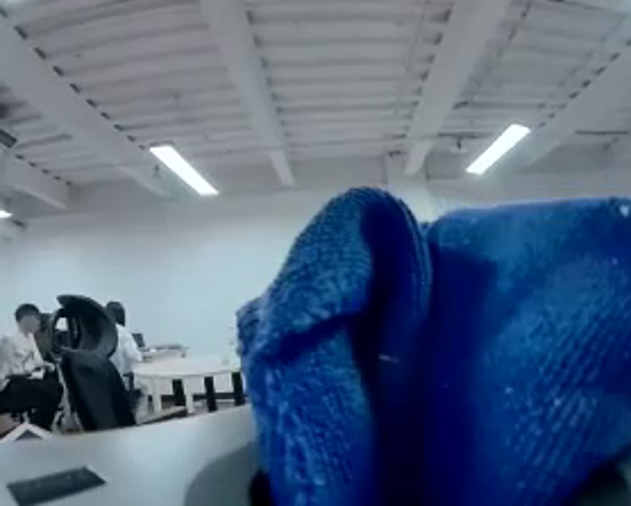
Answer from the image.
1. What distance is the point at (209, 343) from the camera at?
391 centimeters
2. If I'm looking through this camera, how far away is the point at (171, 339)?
394 centimeters
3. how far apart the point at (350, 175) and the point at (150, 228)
248 centimeters
